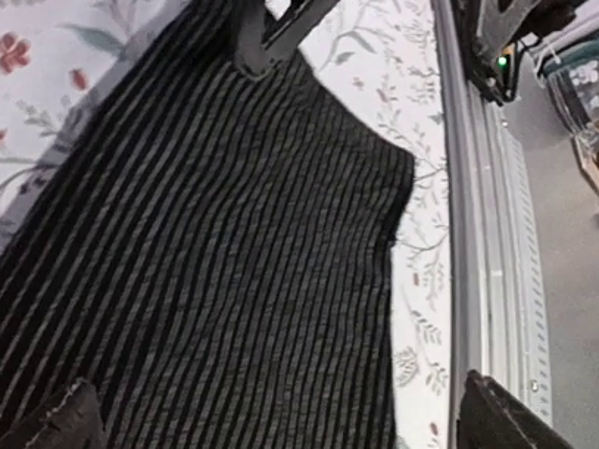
Q1. Which way, and how far, should the hand shift sideways to be centered on the cloth located at 222,205 (inches)? A rough figure will do. Answer in a sentence.
A1. To line the gripper up with the cloth located at 222,205, it needs to move 1 inch to the left.

Q2. How far does the arm still need to advance before the fingertips are even with the cloth located at 222,205 (inches)? A rough figure will do. Answer in a sentence.
A2. The fingertips would draw even with the cloth located at 222,205 after a forward move of 4 inches.

